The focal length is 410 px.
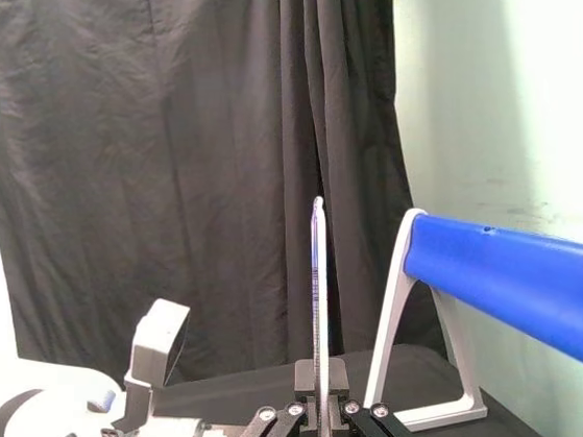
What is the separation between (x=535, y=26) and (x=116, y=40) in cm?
109.5

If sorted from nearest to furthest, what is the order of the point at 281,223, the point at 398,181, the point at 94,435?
the point at 94,435 → the point at 398,181 → the point at 281,223

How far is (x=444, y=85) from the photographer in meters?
1.065

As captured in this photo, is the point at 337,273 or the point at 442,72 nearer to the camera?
the point at 337,273

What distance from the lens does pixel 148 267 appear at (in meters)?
1.292

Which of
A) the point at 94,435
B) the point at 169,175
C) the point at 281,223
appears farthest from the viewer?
the point at 169,175

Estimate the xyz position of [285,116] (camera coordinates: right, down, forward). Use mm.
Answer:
(-16, -259, 1046)

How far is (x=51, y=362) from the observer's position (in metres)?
1.400

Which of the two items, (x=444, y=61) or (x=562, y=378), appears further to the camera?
(x=444, y=61)

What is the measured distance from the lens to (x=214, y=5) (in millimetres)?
1155

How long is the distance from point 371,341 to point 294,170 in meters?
0.450

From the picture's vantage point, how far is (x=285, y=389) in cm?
64.1

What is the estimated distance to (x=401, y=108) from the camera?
1326mm

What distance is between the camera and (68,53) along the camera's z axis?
1263 mm

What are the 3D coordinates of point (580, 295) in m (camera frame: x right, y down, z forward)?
(0.176, 0.047, 0.246)

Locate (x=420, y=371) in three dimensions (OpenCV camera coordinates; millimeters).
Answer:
(206, 245, 647)

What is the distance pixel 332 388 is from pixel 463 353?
445 mm

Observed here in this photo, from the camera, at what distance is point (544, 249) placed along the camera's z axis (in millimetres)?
279

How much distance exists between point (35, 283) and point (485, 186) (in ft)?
4.620

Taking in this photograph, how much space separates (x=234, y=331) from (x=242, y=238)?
0.291 meters

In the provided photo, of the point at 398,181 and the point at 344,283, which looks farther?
the point at 398,181

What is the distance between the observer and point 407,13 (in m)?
1.207

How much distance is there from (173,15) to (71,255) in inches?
32.14
